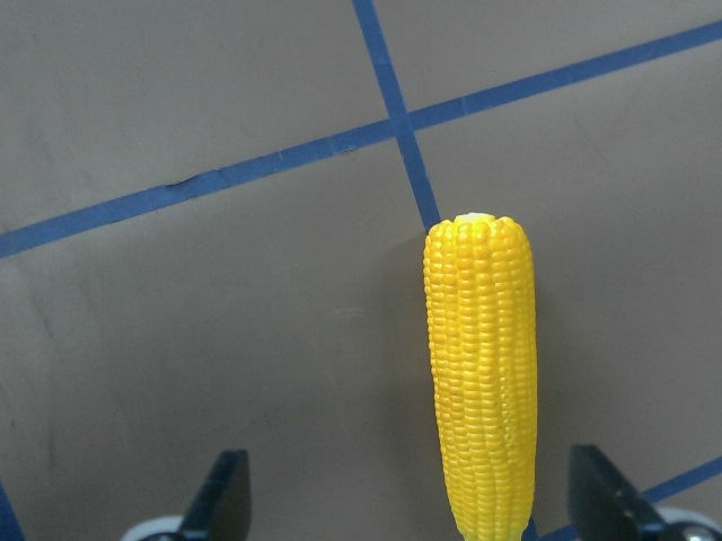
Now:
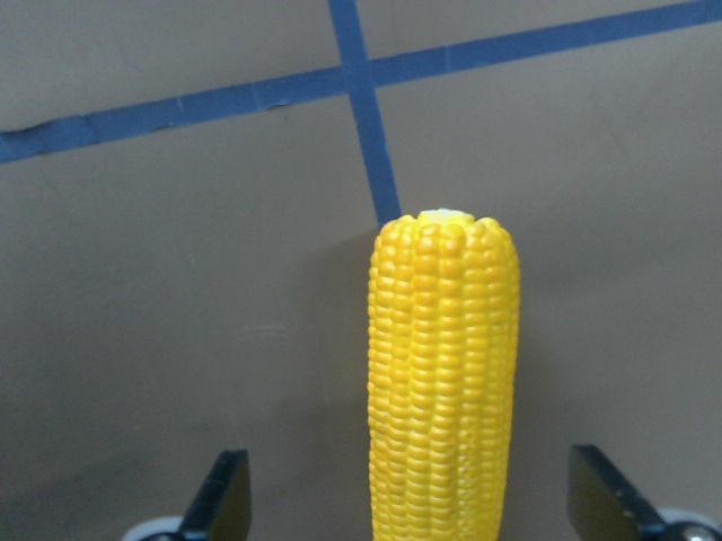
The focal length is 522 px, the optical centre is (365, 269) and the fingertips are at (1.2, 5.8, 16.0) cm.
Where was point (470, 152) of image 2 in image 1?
[488, 171]
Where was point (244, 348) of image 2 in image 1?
[336, 326]
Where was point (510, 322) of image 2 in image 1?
[528, 288]
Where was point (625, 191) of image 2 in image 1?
[610, 189]
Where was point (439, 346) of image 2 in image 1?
[479, 307]
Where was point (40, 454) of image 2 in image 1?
[198, 411]
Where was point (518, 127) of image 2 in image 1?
[522, 149]
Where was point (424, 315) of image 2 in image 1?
[466, 286]
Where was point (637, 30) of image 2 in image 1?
[605, 69]
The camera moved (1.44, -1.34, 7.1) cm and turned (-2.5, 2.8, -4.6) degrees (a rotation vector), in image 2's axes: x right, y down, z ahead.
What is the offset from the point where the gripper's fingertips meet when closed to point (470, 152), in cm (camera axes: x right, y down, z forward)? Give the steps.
Same point in image 1: (488, 171)
Lens distortion: small
With the camera's turn undone = (488, 171) rotated by (2.5, -2.8, 4.6) degrees = (471, 158)
Shift in y = 158 - 152 = 6 px, too small to triangulate
Depth by eye ≈ 19.6 cm
Right of the camera = (x - centre x) · depth / focal length = (470 - 365) · 19.6 / 522 = 3.9 cm
Down from the camera = (y - centre y) · depth / focal length = (152 - 269) · 19.6 / 522 = -4.4 cm
Offset = (right, down, depth) - fingertips = (3.9, -4.4, 19.6) - (1.2, 5.8, 16.0) = (2.7, -10.2, 3.6) cm
Between the fingers? no
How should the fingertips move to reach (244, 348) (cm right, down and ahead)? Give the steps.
Same point in image 1: (336, 326)
Lens distortion: small
With the camera's turn undone = (336, 326) rotated by (2.5, -2.8, 4.6) degrees = (307, 300)
Shift in x = 307 - 244 = 63 px
Pixels from centre = 307 - 365 = -58 px
Depth = (focal length · move right - pixels from centre · move ahead) / shift = (522 · 1.44 - (-58) · 7.1) / 63 = (751.68 - (-411.8)) / 63 = 1163.48 / 63 = 18.5 cm
Right of the camera = (x - centre x) · depth / focal length = (244 - 365) · 18.5 / 522 = -4.3 cm
Down from the camera = (y - centre y) · depth / focal length = (348 - 269) · 18.5 / 522 = 2.8 cm
Offset = (right, down, depth) - fingertips = (-4.3, 2.8, 18.5) - (1.2, 5.8, 16.0) = (-5.5, -3.0, 2.5) cm
Between the fingers? no
